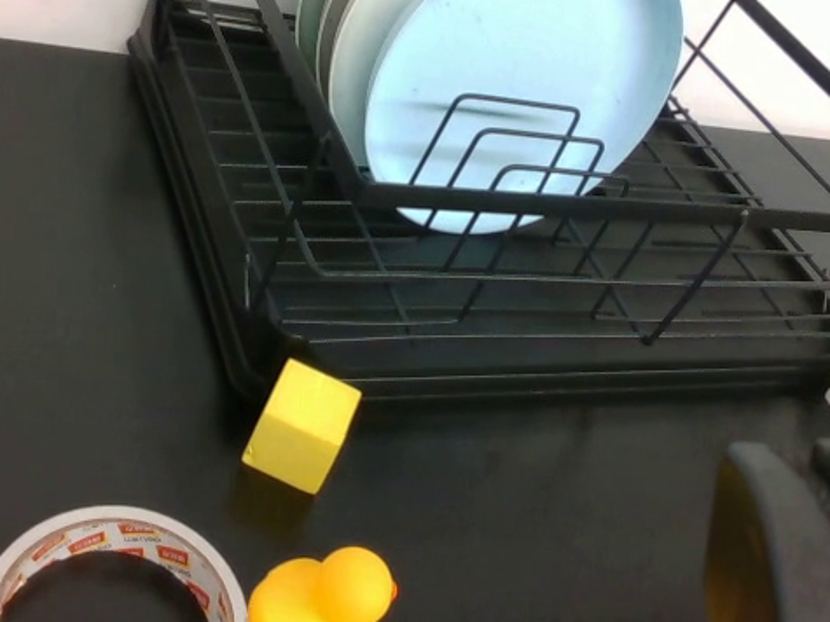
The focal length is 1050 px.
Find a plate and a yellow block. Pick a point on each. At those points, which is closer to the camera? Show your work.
Plate: at (561, 16), depth ≈ 58.4 cm
Yellow block: at (297, 439), depth ≈ 44.7 cm
Comparison: 44.7 < 58.4
Closer: yellow block
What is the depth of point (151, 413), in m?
0.467
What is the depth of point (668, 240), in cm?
72.2
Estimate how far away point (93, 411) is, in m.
0.457
